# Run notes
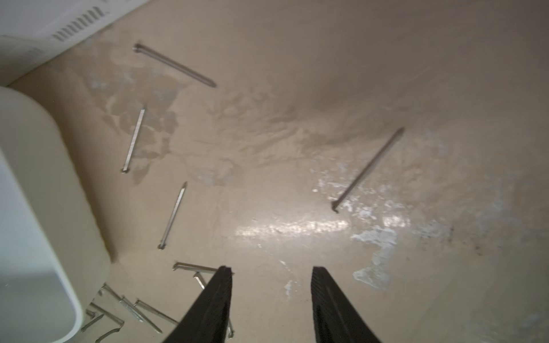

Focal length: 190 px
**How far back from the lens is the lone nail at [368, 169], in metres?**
0.147 m

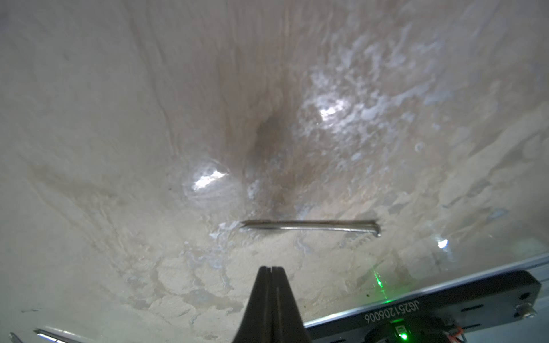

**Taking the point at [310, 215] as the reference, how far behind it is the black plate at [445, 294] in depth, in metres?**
0.050 m

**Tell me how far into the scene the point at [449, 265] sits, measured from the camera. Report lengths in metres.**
0.136 m

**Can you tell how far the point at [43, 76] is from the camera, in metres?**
0.063 m

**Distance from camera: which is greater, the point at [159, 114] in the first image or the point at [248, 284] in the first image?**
the point at [248, 284] in the first image

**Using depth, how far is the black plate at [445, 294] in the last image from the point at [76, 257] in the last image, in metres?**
0.260 m

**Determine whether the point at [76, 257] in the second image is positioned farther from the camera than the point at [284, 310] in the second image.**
yes

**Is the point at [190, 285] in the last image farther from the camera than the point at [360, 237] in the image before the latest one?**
no

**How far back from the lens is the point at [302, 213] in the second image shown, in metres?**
0.101 m

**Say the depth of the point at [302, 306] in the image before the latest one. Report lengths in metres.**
0.200 m

